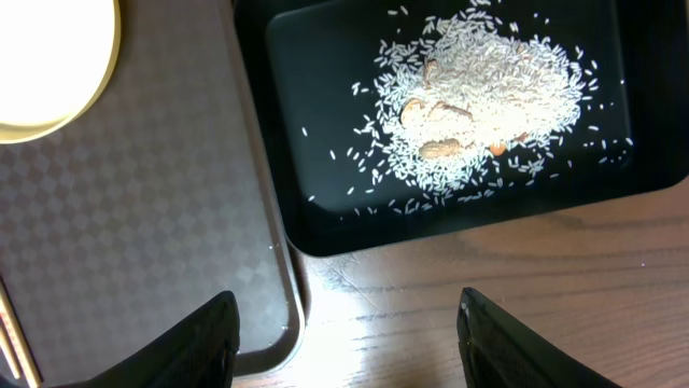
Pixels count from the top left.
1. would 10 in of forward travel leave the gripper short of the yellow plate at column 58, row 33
no
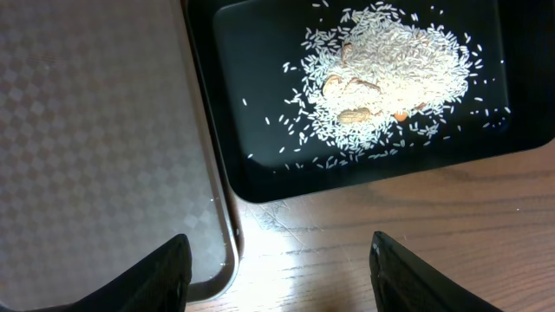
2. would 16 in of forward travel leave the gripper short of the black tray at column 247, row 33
no
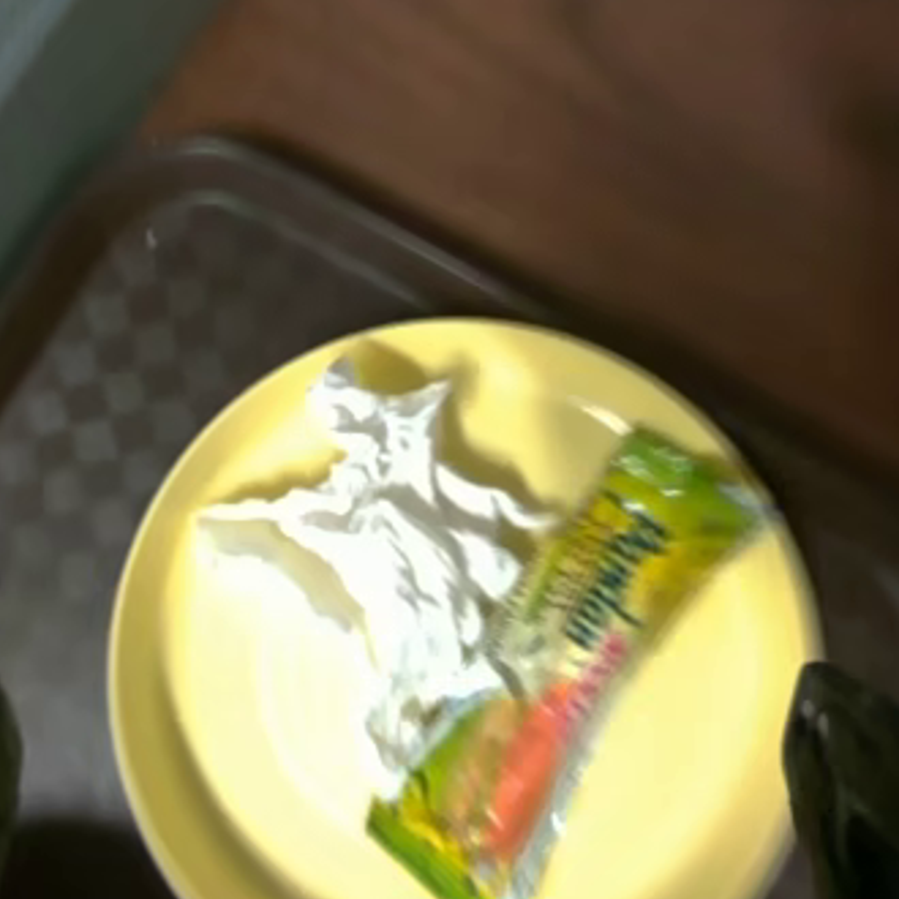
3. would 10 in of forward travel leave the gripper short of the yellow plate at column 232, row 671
no
